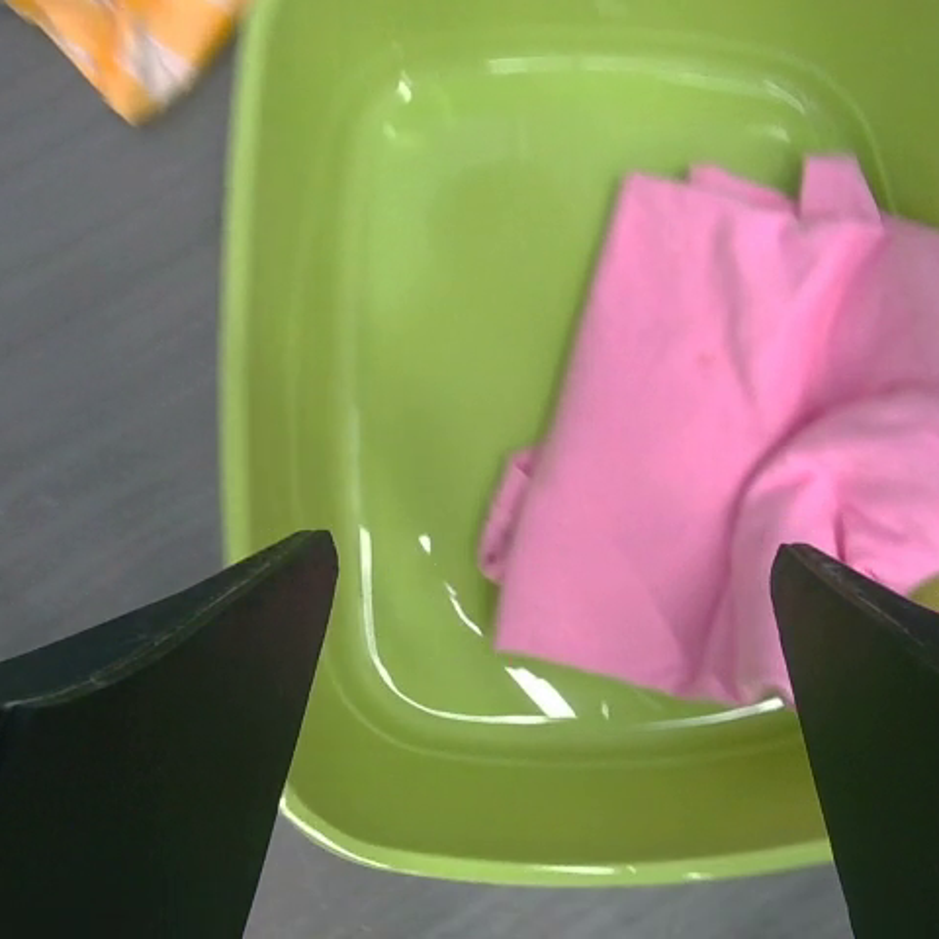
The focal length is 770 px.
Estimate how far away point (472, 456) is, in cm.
34.7
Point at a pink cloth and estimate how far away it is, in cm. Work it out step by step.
Position in the image: (830, 372)
Opposite edges: (686, 695), (883, 219)
Apparent size = √((883 - 686)² + (695 - 219)²) = 515 px
Actual size ≈ 21.3 cm
Distance = focal length · actual size / apparent size = 770 · 21.3 / 515 = 31.8 cm
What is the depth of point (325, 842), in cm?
26.2
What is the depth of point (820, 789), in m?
0.12
